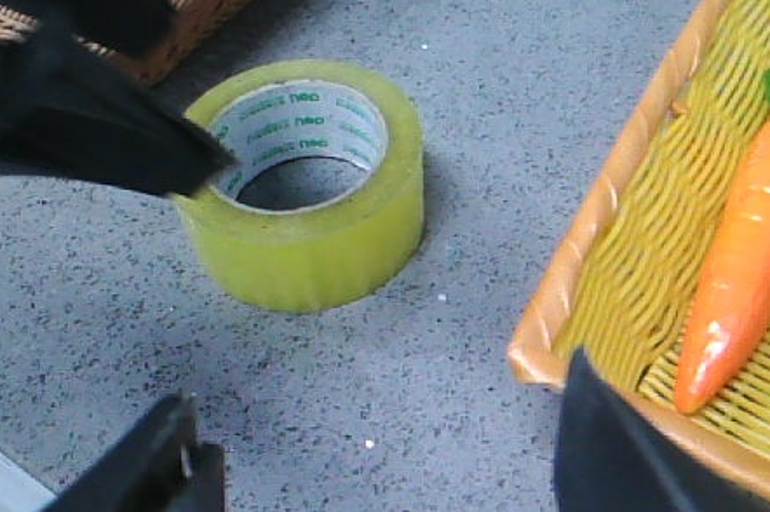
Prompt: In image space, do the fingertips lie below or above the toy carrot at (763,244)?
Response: below

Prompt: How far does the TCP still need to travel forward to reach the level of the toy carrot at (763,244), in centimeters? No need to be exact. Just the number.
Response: 20

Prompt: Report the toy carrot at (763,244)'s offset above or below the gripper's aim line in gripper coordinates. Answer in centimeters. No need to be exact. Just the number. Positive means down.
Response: +5

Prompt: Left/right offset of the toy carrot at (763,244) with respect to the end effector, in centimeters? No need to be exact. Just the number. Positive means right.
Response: +14

